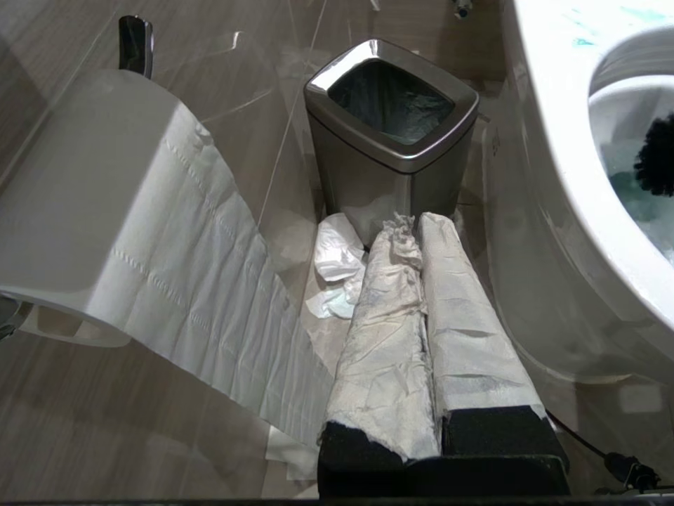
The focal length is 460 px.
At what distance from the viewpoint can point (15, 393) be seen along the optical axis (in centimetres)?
26.2

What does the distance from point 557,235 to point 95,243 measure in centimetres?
38.6

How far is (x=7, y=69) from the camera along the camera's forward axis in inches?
9.33

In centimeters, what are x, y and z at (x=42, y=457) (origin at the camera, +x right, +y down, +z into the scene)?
(-17.7, 12.4, 28.5)

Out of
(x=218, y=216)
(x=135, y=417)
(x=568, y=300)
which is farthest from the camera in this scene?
(x=568, y=300)

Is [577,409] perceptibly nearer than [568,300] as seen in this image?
No

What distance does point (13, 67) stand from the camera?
0.787 ft

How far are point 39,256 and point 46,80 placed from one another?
0.138 metres

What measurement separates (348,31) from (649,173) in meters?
0.672

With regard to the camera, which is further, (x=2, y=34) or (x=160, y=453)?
(x=160, y=453)

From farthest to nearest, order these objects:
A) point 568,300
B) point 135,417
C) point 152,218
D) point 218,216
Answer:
point 568,300 → point 135,417 → point 218,216 → point 152,218

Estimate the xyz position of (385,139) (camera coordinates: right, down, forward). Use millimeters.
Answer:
(68, -156, 623)

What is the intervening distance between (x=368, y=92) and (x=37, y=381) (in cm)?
61.5

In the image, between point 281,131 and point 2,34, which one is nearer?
point 2,34

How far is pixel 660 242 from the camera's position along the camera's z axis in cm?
55.2

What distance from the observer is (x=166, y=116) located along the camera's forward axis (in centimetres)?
21.1

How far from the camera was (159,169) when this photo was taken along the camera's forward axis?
0.205 m

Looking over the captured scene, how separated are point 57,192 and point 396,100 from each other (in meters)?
0.640

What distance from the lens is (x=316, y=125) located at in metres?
0.706

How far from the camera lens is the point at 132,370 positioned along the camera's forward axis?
0.364 m

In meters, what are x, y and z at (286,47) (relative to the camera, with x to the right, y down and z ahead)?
(-0.065, -0.275, 0.615)

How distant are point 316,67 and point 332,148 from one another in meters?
0.164

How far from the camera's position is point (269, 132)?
599 mm
